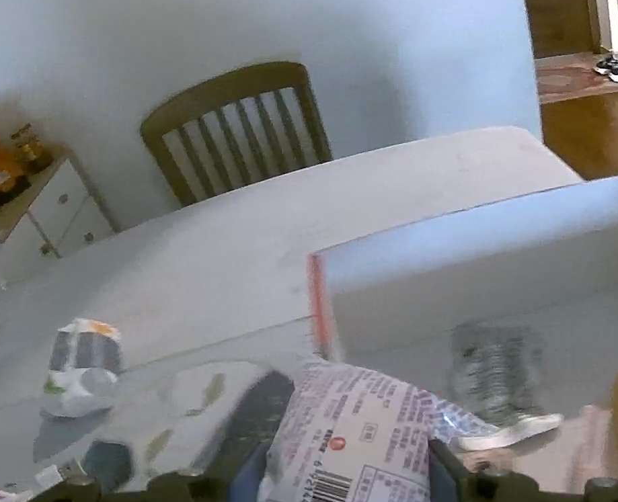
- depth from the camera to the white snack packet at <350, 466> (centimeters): 12.2
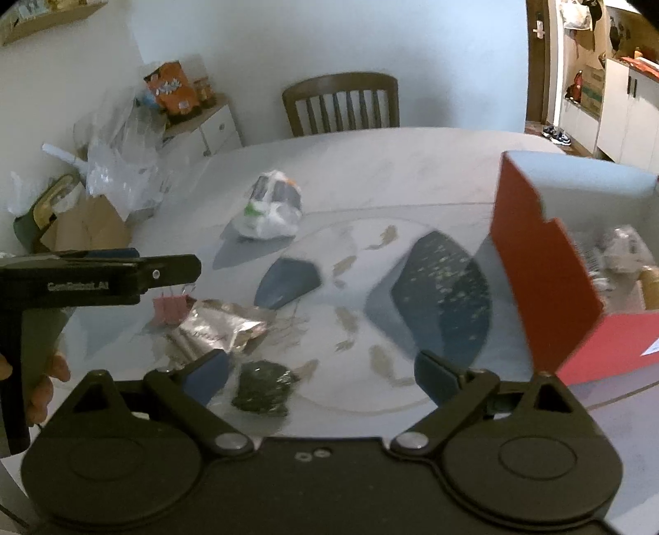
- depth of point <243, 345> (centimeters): 27.4
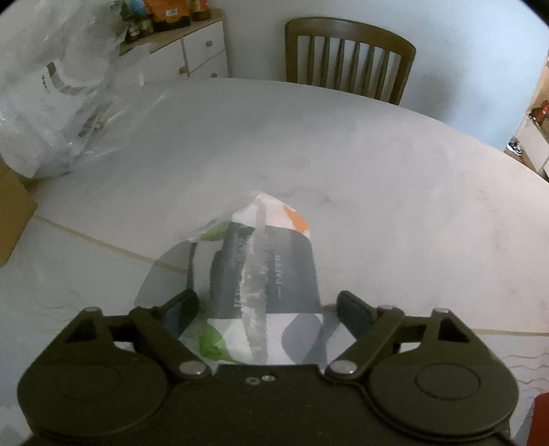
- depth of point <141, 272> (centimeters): 17.6
